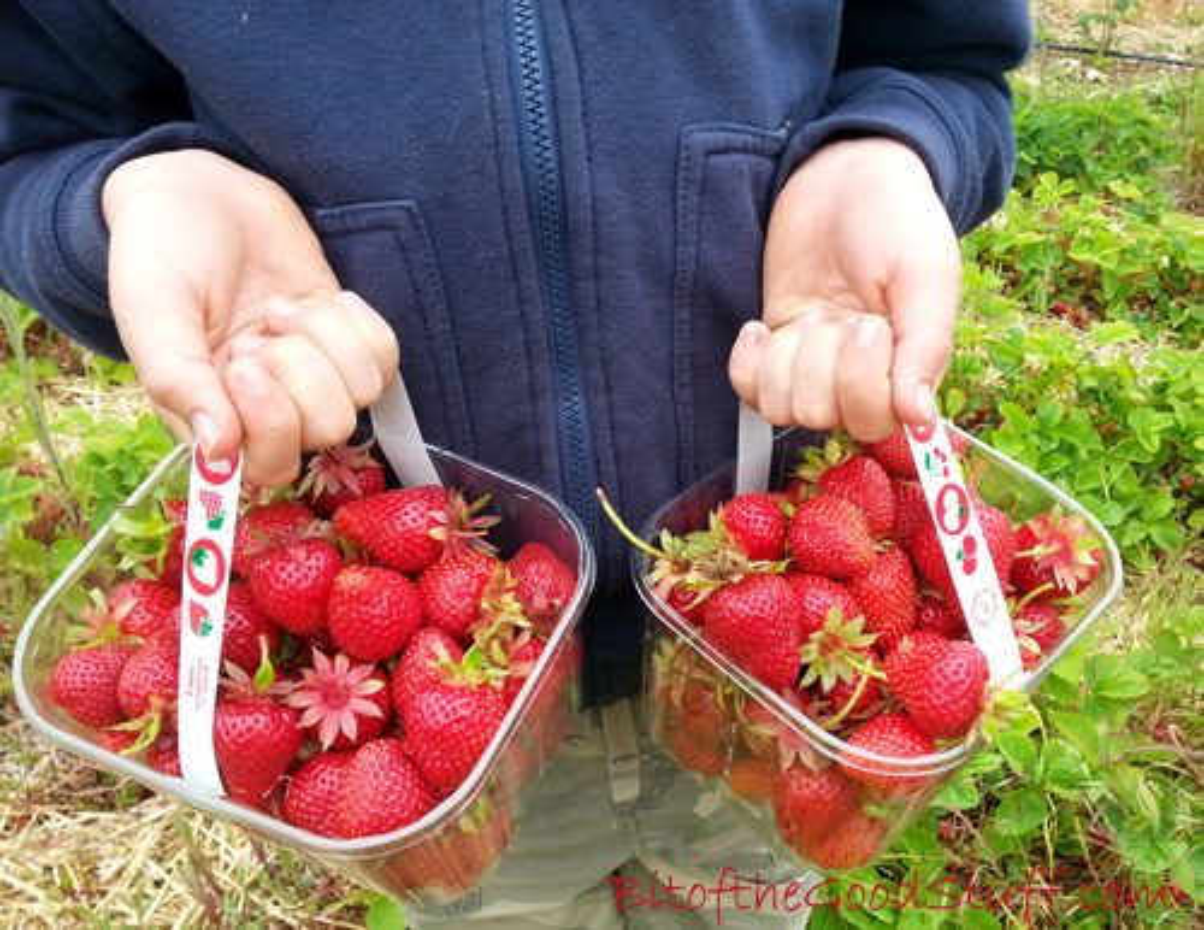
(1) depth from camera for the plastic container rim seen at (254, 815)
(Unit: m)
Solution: It's about 0.418 m away.
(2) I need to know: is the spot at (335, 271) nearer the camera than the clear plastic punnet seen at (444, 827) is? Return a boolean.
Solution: false
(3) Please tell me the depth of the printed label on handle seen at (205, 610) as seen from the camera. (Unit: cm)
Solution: 41.5 cm.
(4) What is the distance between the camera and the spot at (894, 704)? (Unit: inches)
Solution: I'd estimate 17.8 in.
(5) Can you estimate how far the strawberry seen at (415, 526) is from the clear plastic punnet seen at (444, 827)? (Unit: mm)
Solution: Looks like 95 mm.
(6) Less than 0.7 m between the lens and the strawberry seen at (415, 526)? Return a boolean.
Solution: true
